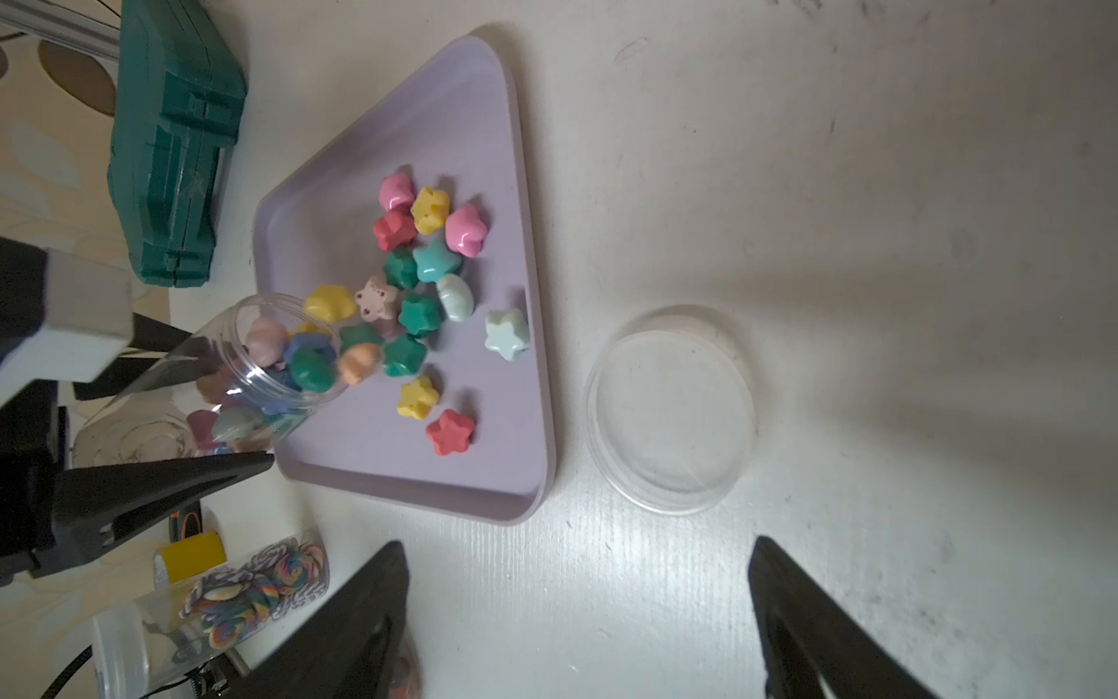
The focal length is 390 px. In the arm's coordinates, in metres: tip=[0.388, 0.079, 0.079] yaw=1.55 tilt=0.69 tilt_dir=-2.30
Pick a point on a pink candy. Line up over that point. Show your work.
Pink candy: pixel (467, 229)
Going straight down, the gripper lands at: (668, 473)
Offset right in the image ≈ -0.097 m
Offset up in the image ≈ 0.099 m
Image right, in the arm's axes = (cos(yaw), sin(yaw)) = (cos(1.55), sin(1.55)) = (0.021, 1.000)
Image up, in the arm's axes = (-sin(yaw), cos(yaw)) = (-1.000, 0.021)
Move = offset right × image right + offset up × image up = -0.097 × (0.021, 1.000) + 0.099 × (-1.000, 0.021) = (-0.101, -0.095) m
New position = tip + move = (0.388, 0.079) + (-0.101, -0.095) = (0.287, -0.016) m
Length of the move = √((-0.101)² + (-0.095)²) = 0.139 m
Lined up before the move (within 0.02 m)? 0.139 ≥ 0.02, so no
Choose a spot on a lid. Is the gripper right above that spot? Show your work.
Lid: pixel (669, 401)
Going straight down, the gripper lands at: (668, 473)
Offset right in the image ≈ 0.000 m
Offset up in the image ≈ 0.027 m
Image right, in the arm's axes = (cos(yaw), sin(yaw)) = (cos(1.55), sin(1.55)) = (0.021, 1.000)
Image up, in the arm's axes = (-sin(yaw), cos(yaw)) = (-1.000, 0.021)
Move = offset right × image right + offset up × image up = 0.000 × (0.021, 1.000) + 0.027 × (-1.000, 0.021) = (-0.027, 0.001) m
New position = tip + move = (0.388, 0.079) + (-0.027, 0.001) = (0.361, 0.080) m
Length of the move = √((-0.027)² + 0.001²) = 0.027 m
Lined up (within 0.02 m)? 0.027 ≥ 0.02, so no
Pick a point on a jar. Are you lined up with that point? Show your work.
Jar: pixel (207, 403)
Going straight down, the gripper lands at: (668, 473)
Offset right in the image ≈ -0.223 m
Offset up in the image ≈ 0.015 m
Image right, in the arm's axes = (cos(yaw), sin(yaw)) = (cos(1.55), sin(1.55)) = (0.021, 1.000)
Image up, in the arm's axes = (-sin(yaw), cos(yaw)) = (-1.000, 0.021)
Move = offset right × image right + offset up × image up = -0.223 × (0.021, 1.000) + 0.015 × (-1.000, 0.021) = (-0.020, -0.223) m
New position = tip + move = (0.388, 0.079) + (-0.020, -0.223) = (0.368, -0.144) m
Length of the move = √((-0.020)² + (-0.223)²) = 0.224 m
Lined up (within 0.02 m)? 0.224 ≥ 0.02, so no
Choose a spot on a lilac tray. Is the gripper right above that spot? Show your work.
Lilac tray: pixel (440, 129)
Going straight down, the gripper lands at: (668, 473)
Offset right in the image ≈ -0.127 m
Offset up in the image ≈ 0.155 m
Image right, in the arm's axes = (cos(yaw), sin(yaw)) = (cos(1.55), sin(1.55)) = (0.021, 1.000)
Image up, in the arm's axes = (-sin(yaw), cos(yaw)) = (-1.000, 0.021)
Move = offset right × image right + offset up × image up = -0.127 × (0.021, 1.000) + 0.155 × (-1.000, 0.021) = (-0.158, -0.124) m
New position = tip + move = (0.388, 0.079) + (-0.158, -0.124) = (0.230, -0.045) m
Length of the move = √((-0.158)² + (-0.124)²) = 0.201 m
Lined up (within 0.02 m)? 0.201 ≥ 0.02, so no
